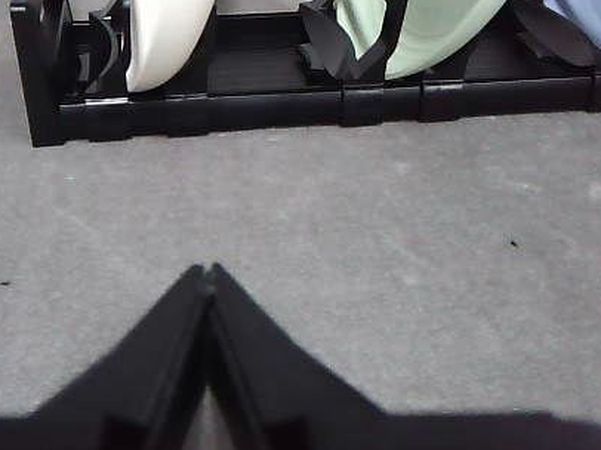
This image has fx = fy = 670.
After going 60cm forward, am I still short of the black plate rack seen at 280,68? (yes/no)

No

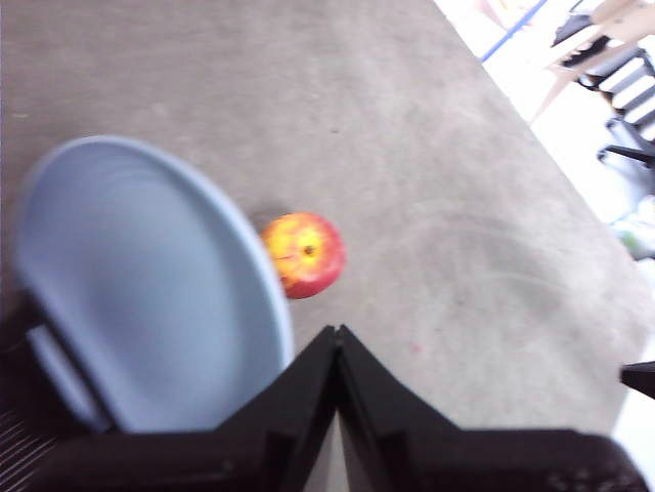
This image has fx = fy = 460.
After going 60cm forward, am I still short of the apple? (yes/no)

No

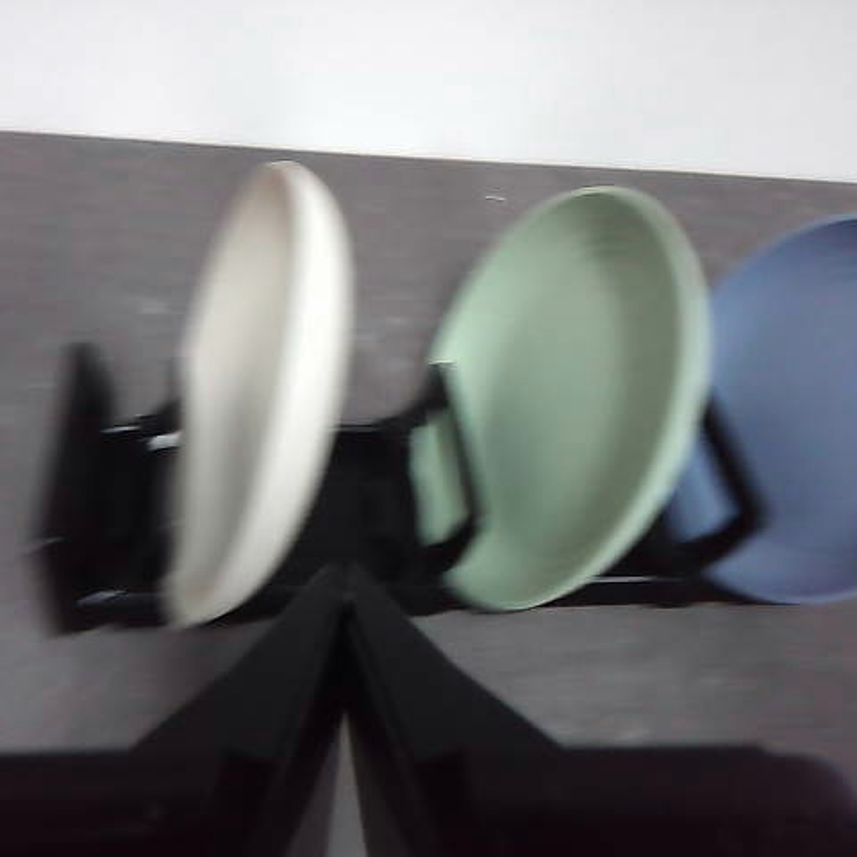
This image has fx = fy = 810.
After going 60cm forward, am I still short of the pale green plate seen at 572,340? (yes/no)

No

